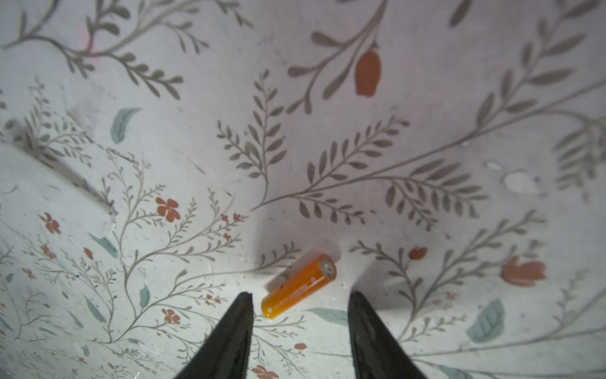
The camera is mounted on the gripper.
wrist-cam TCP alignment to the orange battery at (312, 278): right by 0.6 centimeters / up by 1.8 centimeters
